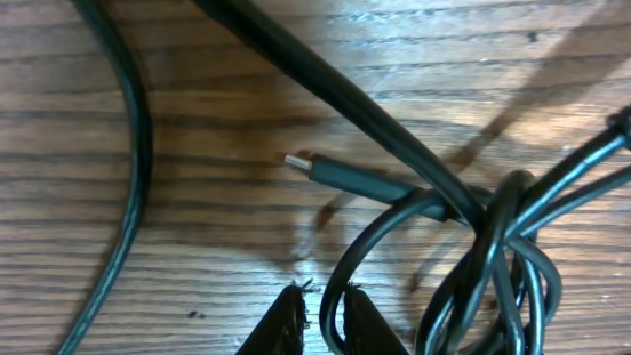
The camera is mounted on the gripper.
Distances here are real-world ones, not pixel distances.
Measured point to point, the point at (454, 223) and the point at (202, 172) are 7.1 cm apart.
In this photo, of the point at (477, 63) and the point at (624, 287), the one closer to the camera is the point at (477, 63).
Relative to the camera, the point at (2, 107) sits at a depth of 8.4 cm.
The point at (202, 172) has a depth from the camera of 9.4 cm.
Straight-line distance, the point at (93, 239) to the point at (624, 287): 16.5 cm.
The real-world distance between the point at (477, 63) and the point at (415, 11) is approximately 2.0 cm.
